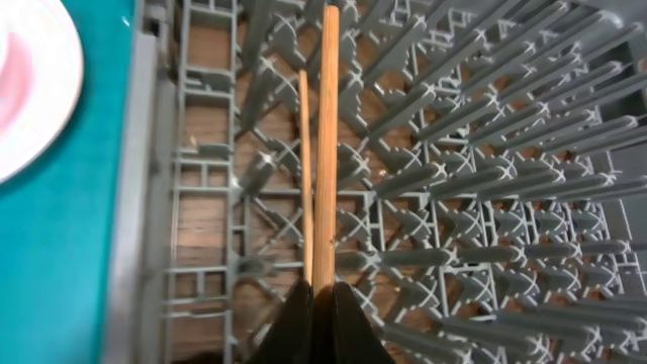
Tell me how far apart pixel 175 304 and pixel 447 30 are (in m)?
0.35

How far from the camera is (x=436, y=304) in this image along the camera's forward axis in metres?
0.25

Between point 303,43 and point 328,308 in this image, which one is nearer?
point 328,308

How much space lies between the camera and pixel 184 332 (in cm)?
21.0

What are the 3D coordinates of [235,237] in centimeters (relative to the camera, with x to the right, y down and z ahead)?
(-5.9, 3.9, 22.7)

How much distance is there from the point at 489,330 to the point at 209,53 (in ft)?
0.94

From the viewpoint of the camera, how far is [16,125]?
19.5 centimetres

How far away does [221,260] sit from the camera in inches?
8.90

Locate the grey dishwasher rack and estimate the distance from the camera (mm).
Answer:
(485,202), 300 mm

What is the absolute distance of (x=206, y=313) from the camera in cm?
20.5

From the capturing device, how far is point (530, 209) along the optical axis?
31.4cm

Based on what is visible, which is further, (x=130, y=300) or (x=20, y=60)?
(x=20, y=60)

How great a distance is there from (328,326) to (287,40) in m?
0.24

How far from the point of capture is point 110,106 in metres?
0.23

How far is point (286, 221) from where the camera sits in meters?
0.24

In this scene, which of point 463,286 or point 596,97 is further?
point 596,97

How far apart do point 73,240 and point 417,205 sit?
24.9 centimetres

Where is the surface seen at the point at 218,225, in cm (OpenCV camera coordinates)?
(-7.2, 3.2, 23.0)
